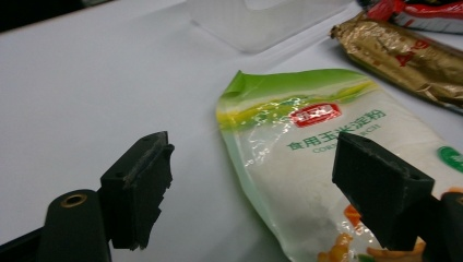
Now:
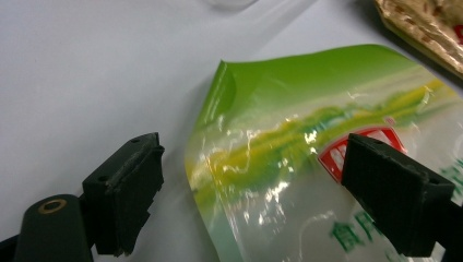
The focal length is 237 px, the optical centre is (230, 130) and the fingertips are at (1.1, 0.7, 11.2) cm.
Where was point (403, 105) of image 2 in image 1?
[347, 94]
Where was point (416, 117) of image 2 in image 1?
[353, 99]
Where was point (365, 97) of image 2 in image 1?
[324, 91]
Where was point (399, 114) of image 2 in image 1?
[343, 98]
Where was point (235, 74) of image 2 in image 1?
[246, 79]
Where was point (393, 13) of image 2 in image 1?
[354, 50]
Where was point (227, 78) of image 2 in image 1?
[240, 78]
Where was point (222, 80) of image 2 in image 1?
[237, 80]
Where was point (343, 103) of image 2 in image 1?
[309, 93]
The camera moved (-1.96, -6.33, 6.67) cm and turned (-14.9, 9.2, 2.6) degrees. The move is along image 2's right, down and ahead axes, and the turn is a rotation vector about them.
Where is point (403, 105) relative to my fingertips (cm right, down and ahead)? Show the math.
Match in image 1: (347, 94)
Lens distortion: small
Without the rotation = (347, 94) rotated by (14.9, -9.2, -2.6) degrees = (306, 27)
Shift in x = 306 - 403 = -97 px
Pixels from centre = 306 - 230 = 76 px
Depth = (focal length · move right - pixels from centre · move ahead) / shift = (237 · (-1.96) - 76 · 6.67) / (-97) = (-464.52 - 506.92) / (-97) = -971.44 / (-97) = 10.0 cm
Right of the camera = (x - centre x) · depth / focal length = (403 - 230) · 10.0 / 237 = 7.3 cm
Down from the camera = (y - centre y) · depth / focal length = (105 - 130) · 10.0 / 237 = -1.1 cm
From the fingertips = (right, down, depth) - fingertips = (7.3, -1.1, 10.0) - (1.1, 0.7, 11.2) = (6.2, -1.8, -1.2) cm
Would closing now pinch that exact spot? no
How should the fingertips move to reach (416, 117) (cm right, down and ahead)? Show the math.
Match in image 1: (353, 99)
Lens distortion: small
Without the rotation = (353, 99) rotated by (14.9, -9.2, -2.6) degrees = (312, 32)
Shift in x = 312 - 416 = -104 px
Pixels from centre = 312 - 230 = 82 px
Depth = (focal length · move right - pixels from centre · move ahead) / shift = (237 · (-1.96) - 82 · 6.67) / (-104) = (-464.52 - 546.94) / (-104) = -1011.46 / (-104) = 9.7 cm
Right of the camera = (x - centre x) · depth / focal length = (416 - 230) · 9.7 / 237 = 7.6 cm
Down from the camera = (y - centre y) · depth / focal length = (117 - 130) · 9.7 / 237 = -0.5 cm
From the fingertips = (right, down, depth) - fingertips = (7.6, -0.5, 9.7) - (1.1, 0.7, 11.2) = (6.5, -1.2, -1.5) cm
Would closing now pinch that exact spot? no
